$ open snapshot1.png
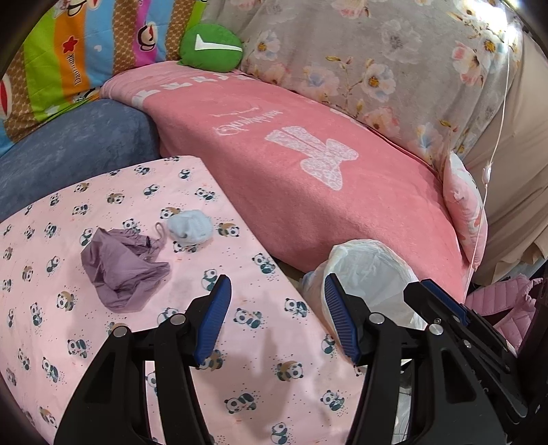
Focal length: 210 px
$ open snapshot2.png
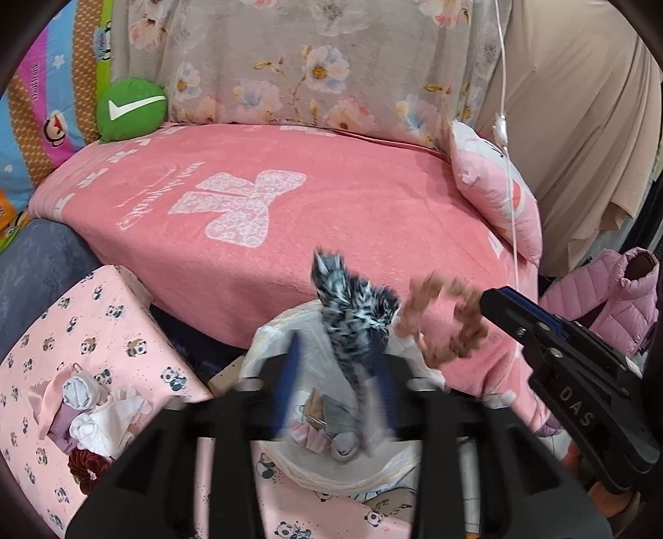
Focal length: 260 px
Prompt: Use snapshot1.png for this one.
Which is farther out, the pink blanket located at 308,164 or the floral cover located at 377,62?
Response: Of the pink blanket located at 308,164 and the floral cover located at 377,62, the one farther from the camera is the floral cover.

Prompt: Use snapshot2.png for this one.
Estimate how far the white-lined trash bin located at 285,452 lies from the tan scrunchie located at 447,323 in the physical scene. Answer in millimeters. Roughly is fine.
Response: Straight-line distance, the tan scrunchie located at 447,323 to the white-lined trash bin located at 285,452: 284 millimetres.

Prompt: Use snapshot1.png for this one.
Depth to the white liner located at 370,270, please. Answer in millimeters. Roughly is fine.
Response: The distance from the camera to the white liner located at 370,270 is 424 millimetres.

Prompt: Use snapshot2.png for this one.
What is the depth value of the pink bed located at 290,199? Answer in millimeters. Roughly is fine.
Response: Looking through the camera, the pink bed located at 290,199 is about 478 millimetres away.

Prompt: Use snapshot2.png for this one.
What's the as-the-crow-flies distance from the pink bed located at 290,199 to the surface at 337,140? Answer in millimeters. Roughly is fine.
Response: The vector from the pink bed located at 290,199 to the surface at 337,140 has a length of 401 millimetres.

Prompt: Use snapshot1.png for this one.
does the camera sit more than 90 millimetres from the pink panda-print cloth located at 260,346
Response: Yes.

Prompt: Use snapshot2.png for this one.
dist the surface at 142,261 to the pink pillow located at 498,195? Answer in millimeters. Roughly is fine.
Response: A straight line from the surface at 142,261 to the pink pillow located at 498,195 would be 769 millimetres long.

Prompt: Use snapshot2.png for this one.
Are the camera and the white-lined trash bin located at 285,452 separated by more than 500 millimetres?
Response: No.

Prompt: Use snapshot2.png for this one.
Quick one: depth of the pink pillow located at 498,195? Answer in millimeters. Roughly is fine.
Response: The image puts the pink pillow located at 498,195 at a depth of 496 millimetres.

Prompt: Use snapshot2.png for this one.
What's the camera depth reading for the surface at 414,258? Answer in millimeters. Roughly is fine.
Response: The depth of the surface at 414,258 is 414 millimetres.

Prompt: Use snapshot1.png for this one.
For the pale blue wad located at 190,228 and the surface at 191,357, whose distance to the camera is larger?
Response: Comparing the pale blue wad located at 190,228 with the surface at 191,357, the object at greater depth is the pale blue wad located at 190,228.

